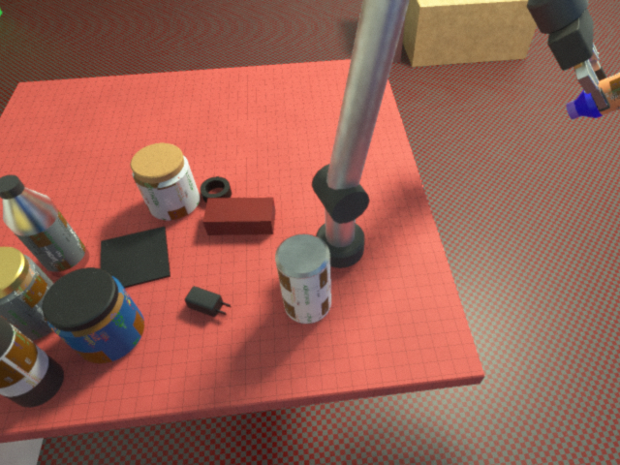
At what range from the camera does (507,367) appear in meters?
1.213

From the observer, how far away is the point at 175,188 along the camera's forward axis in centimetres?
70.6

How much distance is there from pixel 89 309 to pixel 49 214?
0.537ft

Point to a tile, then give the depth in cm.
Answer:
[137,257], 70.9 cm

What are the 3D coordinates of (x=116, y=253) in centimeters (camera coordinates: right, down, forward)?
(-29.2, 3.2, 71.5)

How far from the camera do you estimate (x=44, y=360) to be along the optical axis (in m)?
0.563

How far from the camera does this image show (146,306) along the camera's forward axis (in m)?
0.659

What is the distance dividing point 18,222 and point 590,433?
50.36 inches

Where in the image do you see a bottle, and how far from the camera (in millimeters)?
(41, 227), 620 millimeters

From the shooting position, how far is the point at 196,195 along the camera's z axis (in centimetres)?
75.8

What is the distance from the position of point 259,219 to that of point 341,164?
207 mm

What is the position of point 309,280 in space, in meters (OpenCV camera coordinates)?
(0.000, 0.056, 0.540)

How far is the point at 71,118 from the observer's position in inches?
36.92

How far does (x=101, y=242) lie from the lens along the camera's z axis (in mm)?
730

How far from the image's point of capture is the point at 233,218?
0.709m
